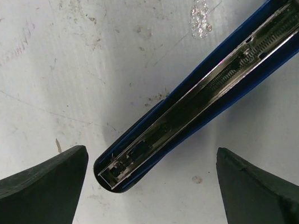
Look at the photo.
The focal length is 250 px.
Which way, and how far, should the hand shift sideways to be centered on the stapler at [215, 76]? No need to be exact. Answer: 3 centimeters to the right to line up with the stapler at [215, 76].
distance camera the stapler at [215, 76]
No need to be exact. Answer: I'd say 11 centimeters.
